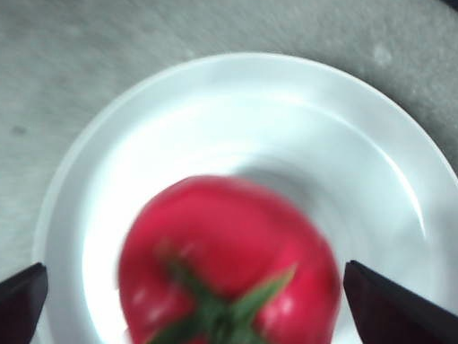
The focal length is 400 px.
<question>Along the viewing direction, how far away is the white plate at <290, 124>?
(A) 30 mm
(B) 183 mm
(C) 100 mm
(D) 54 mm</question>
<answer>(B) 183 mm</answer>
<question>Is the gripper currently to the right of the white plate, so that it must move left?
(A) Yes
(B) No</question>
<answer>(B) No</answer>
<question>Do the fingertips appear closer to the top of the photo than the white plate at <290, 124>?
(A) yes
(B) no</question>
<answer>(B) no</answer>
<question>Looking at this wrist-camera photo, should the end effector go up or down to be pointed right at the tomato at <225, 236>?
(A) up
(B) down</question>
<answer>(A) up</answer>
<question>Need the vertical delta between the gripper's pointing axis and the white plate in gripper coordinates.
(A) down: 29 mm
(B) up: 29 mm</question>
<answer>(B) up: 29 mm</answer>
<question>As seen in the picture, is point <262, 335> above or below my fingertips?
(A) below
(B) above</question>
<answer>(A) below</answer>
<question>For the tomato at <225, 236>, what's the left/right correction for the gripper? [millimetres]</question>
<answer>right: 8 mm</answer>
